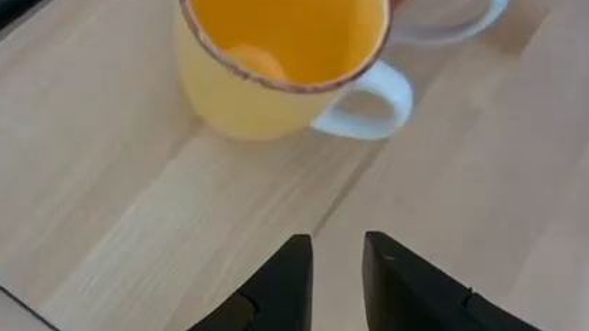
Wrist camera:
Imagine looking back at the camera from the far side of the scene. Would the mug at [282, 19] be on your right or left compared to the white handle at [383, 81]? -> Right.
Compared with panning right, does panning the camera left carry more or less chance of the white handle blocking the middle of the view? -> Less.
